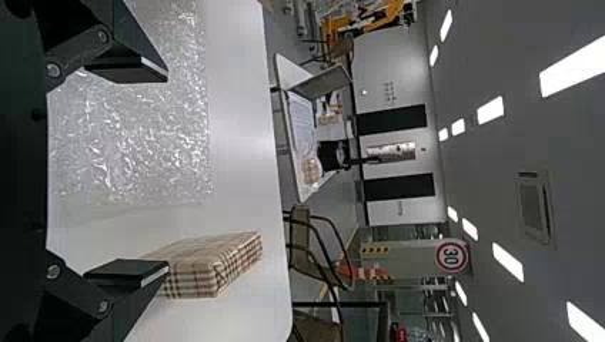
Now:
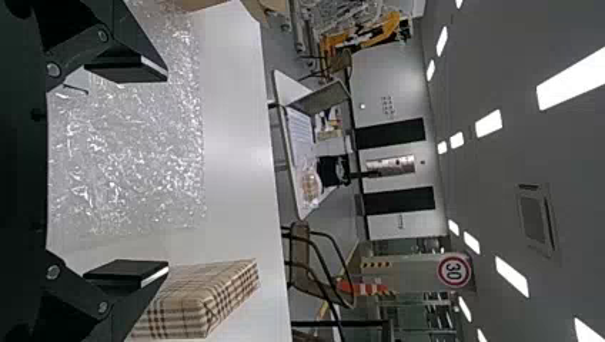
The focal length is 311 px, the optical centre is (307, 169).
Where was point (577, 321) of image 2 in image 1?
[569, 304]
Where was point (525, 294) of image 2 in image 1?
[520, 279]
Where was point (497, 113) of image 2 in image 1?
[499, 100]
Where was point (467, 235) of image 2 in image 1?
[465, 222]
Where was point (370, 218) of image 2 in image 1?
[369, 204]
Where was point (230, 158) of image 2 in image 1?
[234, 139]
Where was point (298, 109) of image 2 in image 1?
[300, 93]
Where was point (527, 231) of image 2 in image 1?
[524, 218]
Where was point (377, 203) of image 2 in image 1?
[377, 189]
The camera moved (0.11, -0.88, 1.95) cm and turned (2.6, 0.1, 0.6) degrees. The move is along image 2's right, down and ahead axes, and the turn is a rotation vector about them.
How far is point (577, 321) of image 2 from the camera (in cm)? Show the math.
Same point in image 1: (569, 304)
Lens distortion: small
Corrected for the turn = (569, 304) rotated by (-2.6, -0.1, -0.6) degrees = (575, 318)
Disparity in y = 318 - 321 = -3 px, too small to triangulate
Estimated depth ~ 314.3 cm
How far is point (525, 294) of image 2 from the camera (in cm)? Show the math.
Same point in image 1: (520, 279)
Lens distortion: small
Corrected for the turn = (520, 279) rotated by (-2.6, -0.1, -0.6) degrees = (524, 293)
Disparity in x = 524 - 525 = -1 px, too small to triangulate
Estimated depth ~ 433.1 cm
